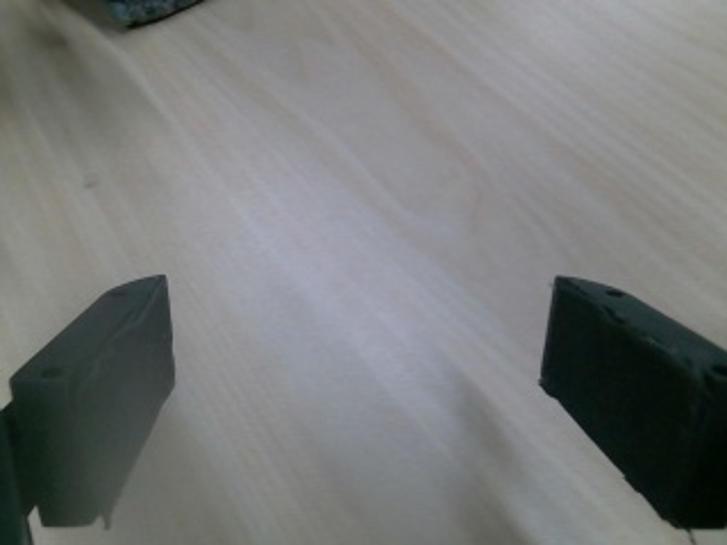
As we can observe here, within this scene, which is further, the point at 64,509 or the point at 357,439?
the point at 357,439

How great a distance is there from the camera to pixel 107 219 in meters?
0.159

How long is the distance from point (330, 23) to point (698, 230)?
0.155 meters

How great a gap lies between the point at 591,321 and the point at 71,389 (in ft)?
0.268

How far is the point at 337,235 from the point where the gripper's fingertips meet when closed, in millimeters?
49

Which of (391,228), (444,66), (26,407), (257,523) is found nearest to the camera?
(26,407)

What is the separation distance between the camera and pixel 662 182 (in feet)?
0.557

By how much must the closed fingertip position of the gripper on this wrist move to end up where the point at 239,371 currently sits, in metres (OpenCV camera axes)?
(-0.032, 0.021, 0.023)

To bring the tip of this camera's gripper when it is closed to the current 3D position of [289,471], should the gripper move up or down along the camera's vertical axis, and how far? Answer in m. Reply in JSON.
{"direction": "down", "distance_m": 0.044}

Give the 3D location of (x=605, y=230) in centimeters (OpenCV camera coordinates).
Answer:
(7.5, -1.3, 16.1)

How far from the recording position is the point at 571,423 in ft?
0.435

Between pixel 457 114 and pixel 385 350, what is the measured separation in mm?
94

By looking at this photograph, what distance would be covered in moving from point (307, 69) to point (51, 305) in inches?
5.02

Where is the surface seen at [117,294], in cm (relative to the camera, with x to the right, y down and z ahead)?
(-4.4, 0.4, 8.5)

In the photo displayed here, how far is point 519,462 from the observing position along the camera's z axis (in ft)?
0.419

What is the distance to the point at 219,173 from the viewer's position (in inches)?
6.64

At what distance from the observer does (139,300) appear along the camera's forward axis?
8.3cm

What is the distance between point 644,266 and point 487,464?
7.7cm

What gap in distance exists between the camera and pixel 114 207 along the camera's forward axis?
0.162 m

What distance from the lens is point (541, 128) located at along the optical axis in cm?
18.0

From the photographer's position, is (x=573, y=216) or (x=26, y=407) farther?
(x=573, y=216)

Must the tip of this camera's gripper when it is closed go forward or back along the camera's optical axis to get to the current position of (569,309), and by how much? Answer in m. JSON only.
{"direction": "back", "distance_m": 0.018}

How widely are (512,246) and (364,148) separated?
60 millimetres

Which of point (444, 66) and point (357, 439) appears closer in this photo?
point (357, 439)

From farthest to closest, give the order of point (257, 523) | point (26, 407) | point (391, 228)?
point (391, 228) > point (257, 523) > point (26, 407)

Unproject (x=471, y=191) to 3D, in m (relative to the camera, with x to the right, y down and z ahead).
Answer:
(0.035, -0.027, 0.167)

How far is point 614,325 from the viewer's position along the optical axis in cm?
8.3
